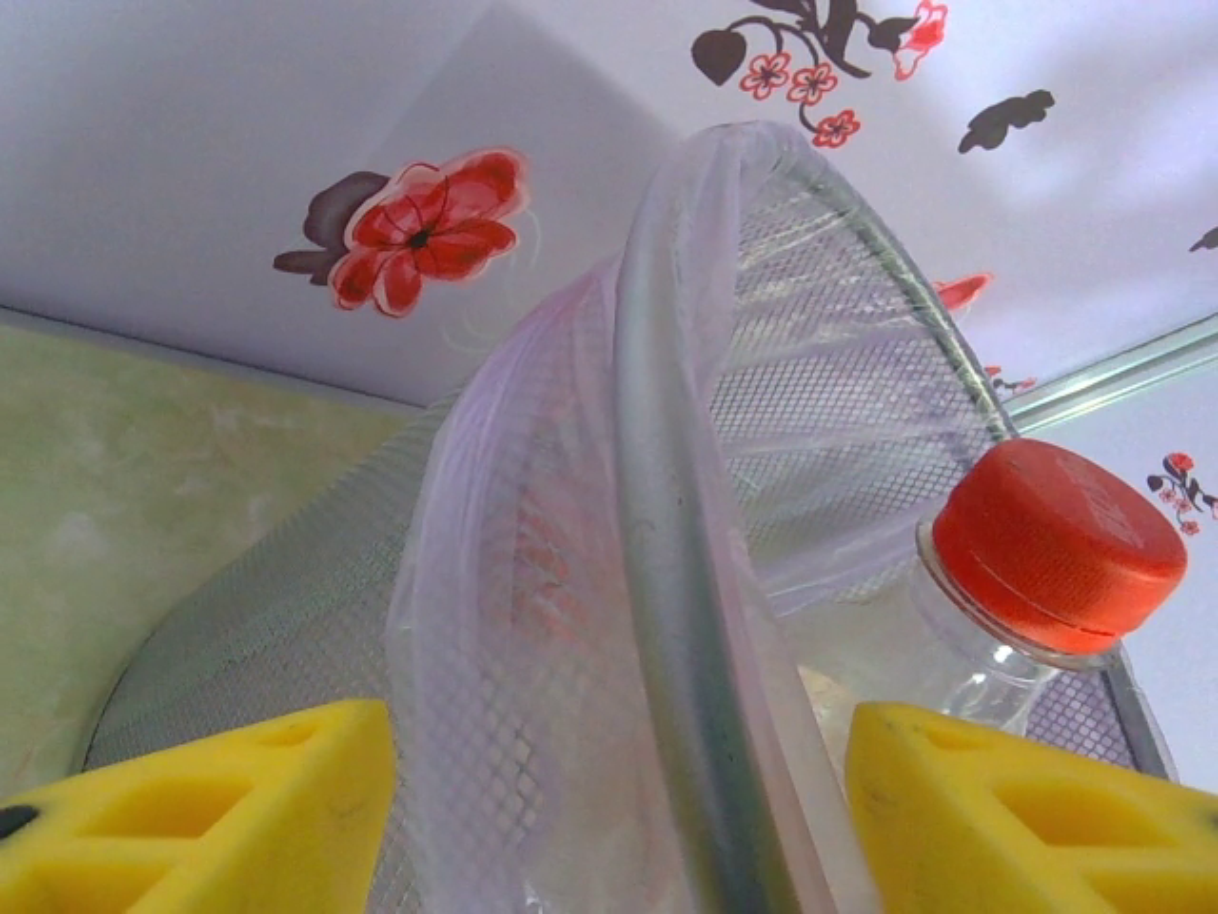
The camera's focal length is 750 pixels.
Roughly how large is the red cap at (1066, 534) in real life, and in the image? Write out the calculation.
Physical span: about 2.9 cm
Edges: (996, 620), (1114, 478)
Span in pixels = sqrt((1114 - 996)^2 + (620 - 478)^2) = 185 px
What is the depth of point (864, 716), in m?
0.09
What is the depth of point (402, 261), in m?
0.34
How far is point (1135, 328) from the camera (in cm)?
61.7
